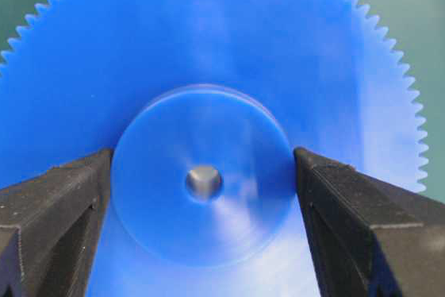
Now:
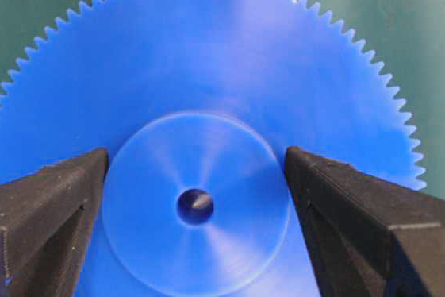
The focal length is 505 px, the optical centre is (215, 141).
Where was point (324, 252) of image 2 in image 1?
on the gripper
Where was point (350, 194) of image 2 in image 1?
on the gripper
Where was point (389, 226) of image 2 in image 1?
on the gripper
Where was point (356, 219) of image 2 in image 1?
on the gripper
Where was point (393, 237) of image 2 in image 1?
on the gripper
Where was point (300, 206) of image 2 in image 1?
on the gripper
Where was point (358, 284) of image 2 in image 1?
on the gripper
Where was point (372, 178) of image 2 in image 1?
on the gripper
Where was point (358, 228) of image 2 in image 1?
on the gripper
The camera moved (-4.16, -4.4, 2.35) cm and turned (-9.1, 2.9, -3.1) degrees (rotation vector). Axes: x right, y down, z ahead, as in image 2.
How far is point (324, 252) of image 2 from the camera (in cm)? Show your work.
In image 1: it moves with the camera, so can't triangulate
Depth: about 13.6 cm
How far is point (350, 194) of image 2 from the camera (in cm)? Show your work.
In image 1: it moves with the camera, so can't triangulate
Depth: about 11.7 cm
